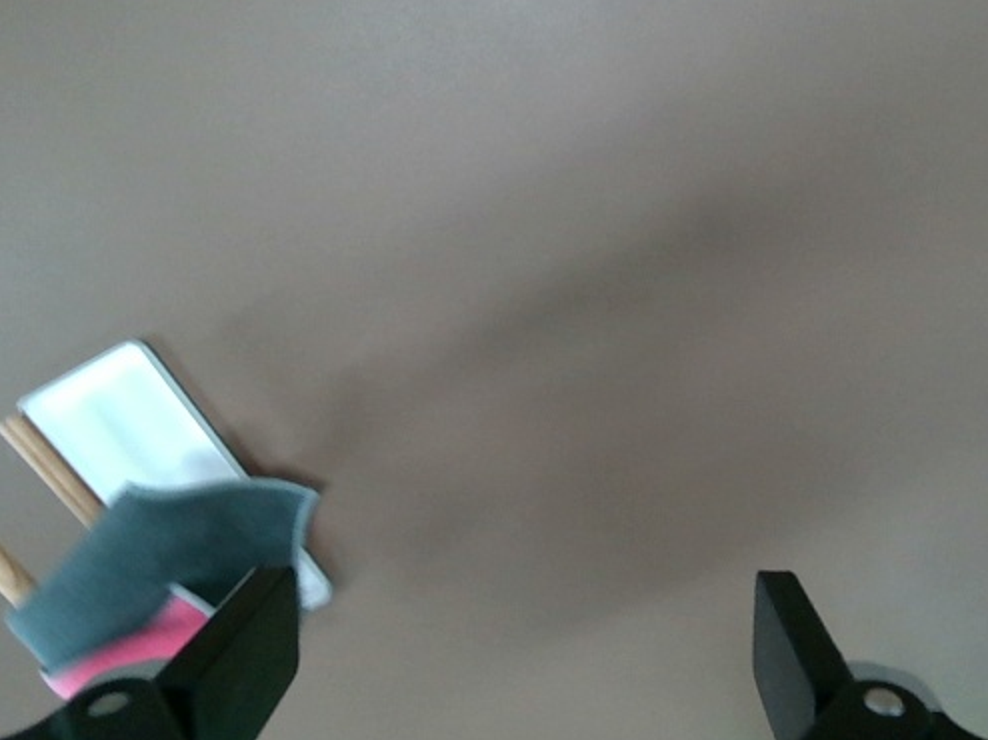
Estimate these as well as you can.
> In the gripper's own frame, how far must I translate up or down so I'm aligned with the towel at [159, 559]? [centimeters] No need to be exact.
down 13
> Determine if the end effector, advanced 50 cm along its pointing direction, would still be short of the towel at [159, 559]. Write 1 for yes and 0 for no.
0
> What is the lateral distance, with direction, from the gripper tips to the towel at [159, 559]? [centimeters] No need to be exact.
left 25
